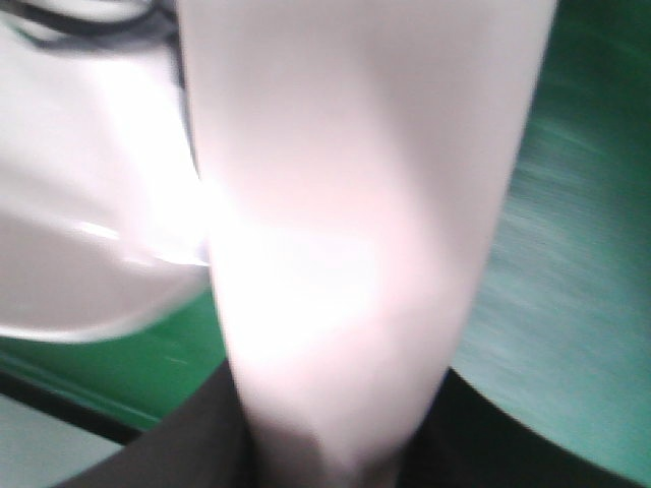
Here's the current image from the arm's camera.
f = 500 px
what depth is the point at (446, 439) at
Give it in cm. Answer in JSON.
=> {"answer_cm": 7.6}
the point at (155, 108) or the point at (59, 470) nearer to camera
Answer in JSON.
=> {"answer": "point at (155, 108)"}
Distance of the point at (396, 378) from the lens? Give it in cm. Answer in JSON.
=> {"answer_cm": 8.1}
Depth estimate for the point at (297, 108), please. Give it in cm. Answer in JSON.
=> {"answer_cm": 7.0}
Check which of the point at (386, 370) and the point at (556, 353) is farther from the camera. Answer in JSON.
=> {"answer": "point at (556, 353)"}
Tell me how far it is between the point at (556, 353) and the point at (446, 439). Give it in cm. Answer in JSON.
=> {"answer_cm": 9.2}
